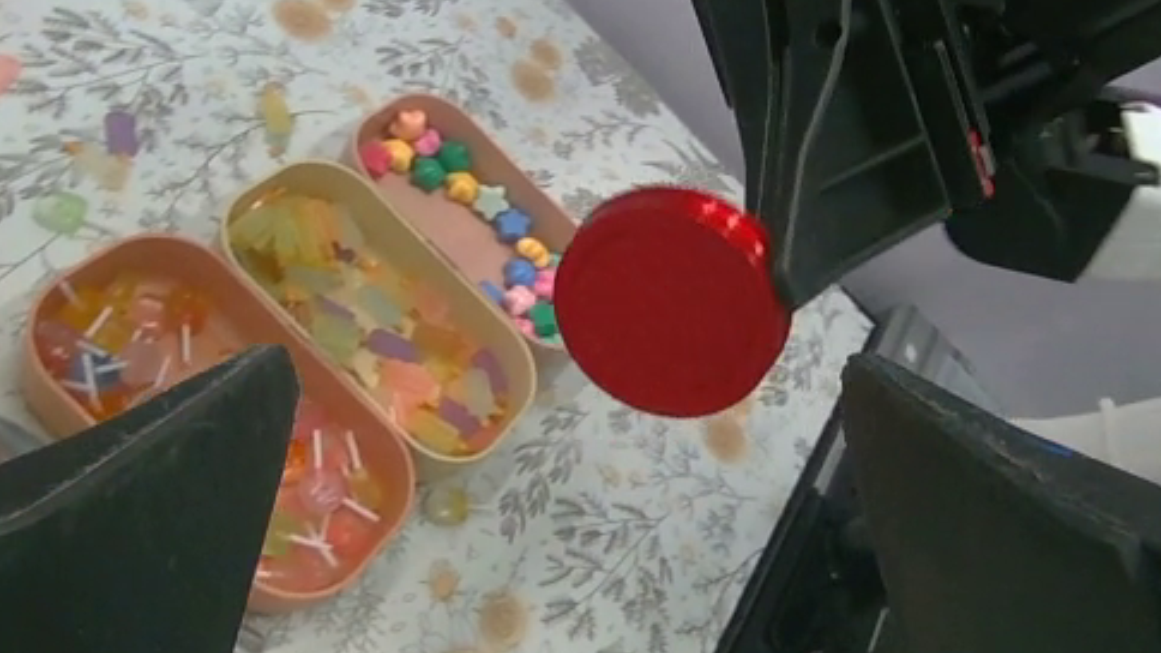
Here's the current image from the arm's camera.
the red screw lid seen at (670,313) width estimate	58 mm
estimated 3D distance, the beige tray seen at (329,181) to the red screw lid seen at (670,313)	341 mm
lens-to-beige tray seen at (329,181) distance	535 mm
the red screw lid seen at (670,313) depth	241 mm
